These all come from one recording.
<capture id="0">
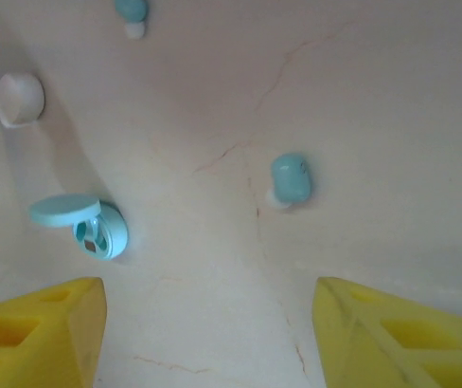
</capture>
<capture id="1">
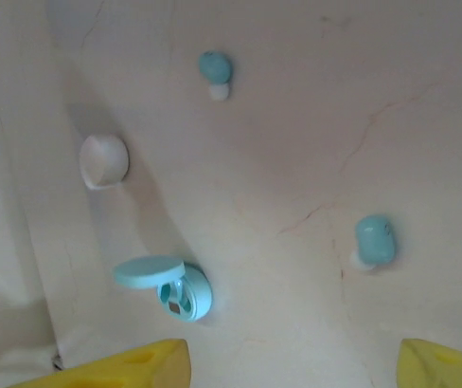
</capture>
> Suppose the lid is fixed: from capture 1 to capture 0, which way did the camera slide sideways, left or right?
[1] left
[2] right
2
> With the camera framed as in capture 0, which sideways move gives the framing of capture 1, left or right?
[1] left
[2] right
1
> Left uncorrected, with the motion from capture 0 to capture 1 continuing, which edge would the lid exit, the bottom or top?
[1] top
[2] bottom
2
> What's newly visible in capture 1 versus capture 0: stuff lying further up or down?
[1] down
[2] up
2
